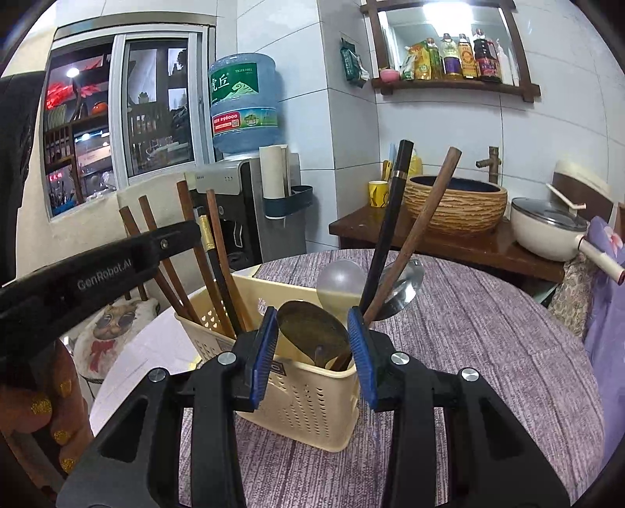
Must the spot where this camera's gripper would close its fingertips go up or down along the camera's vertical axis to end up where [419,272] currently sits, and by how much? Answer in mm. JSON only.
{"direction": "up", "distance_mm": 24}

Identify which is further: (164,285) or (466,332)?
(466,332)

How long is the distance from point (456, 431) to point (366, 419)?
0.201 m

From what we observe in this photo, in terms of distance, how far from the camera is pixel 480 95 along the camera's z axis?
2.125 feet

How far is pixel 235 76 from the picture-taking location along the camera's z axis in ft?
2.016

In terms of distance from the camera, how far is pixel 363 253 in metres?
0.578

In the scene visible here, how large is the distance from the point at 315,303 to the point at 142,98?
3.508 ft

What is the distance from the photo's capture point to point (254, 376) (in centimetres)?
7.4

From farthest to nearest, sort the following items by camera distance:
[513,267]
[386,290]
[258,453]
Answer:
[513,267], [258,453], [386,290]

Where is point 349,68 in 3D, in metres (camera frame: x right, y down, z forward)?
(0.133, -0.682, 0.697)

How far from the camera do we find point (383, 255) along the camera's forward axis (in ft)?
0.435

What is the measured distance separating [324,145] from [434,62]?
23.99 inches

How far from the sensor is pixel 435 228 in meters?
0.650

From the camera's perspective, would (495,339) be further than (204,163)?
No

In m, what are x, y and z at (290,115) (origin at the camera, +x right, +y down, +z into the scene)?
(-0.088, -0.526, 0.813)

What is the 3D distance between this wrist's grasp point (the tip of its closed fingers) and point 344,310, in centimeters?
4.4

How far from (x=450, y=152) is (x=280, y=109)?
0.917 m

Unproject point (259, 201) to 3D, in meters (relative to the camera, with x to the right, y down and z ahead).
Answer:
(-0.176, -0.166, 0.761)

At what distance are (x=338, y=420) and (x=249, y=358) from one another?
108 mm

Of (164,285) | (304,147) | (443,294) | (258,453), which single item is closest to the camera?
(164,285)

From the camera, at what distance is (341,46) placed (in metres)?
0.670

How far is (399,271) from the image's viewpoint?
11.9 centimetres

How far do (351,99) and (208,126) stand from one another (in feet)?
2.025

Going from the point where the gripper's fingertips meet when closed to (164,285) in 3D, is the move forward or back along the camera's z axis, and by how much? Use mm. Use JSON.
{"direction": "forward", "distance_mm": 20}

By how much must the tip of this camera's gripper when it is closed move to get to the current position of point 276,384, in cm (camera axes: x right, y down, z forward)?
(-2.5, 4.9, 0.9)

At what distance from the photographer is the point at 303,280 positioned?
48.5 centimetres

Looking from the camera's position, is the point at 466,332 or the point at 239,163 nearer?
the point at 466,332
